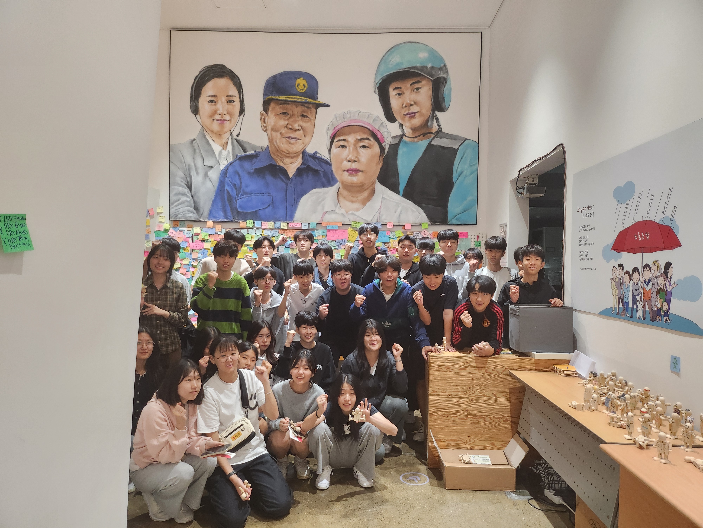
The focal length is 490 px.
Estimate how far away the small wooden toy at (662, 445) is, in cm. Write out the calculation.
Edges: (663, 432), (661, 462)
Actual size ≈ 12.0 cm
Size in pixels = sqrt((663 - 661)^2 + (462 - 432)^2) = 30 px
Distance from the camera = focal length * actual size / size in pixels = 490 * 12.0 / 30 = 196.0 cm
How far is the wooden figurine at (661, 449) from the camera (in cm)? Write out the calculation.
Edges: (663, 432), (661, 462)
Actual size ≈ 11.9 cm
Size in pixels = sqrt((663 - 661)^2 + (462 - 432)^2) = 30 px
Distance from the camera = focal length * actual size / size in pixels = 490 * 11.9 / 30 = 194.4 cm
